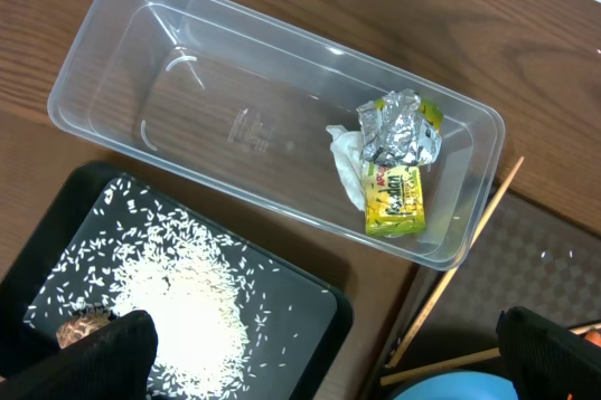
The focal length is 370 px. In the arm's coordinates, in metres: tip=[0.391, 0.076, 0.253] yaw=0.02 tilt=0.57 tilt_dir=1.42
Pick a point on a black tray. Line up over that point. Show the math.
Black tray: at (8, 345)
Going straight down, the gripper lands at: (297, 263)
Offset right in the image ≈ -0.248 m
Offset up in the image ≈ -0.072 m
Image right, in the arm's axes = (cos(yaw), sin(yaw)) = (cos(0.02), sin(0.02)) = (1.000, 0.020)
Image up, in the arm's axes = (-sin(yaw), cos(yaw)) = (-0.020, 1.000)
Move = offset right * image right + offset up * image up = -0.248 * (1.000, 0.020) + (-0.072) * (-0.020, 1.000) = (-0.247, -0.077) m
Target = tip + move = (0.391, 0.076) + (-0.247, -0.077) = (0.144, -0.001) m
Length of the move = sqrt((-0.247)^2 + (-0.077)^2) = 0.259 m
Already lined up (within 0.02 m)? 0.259 >= 0.02, so no
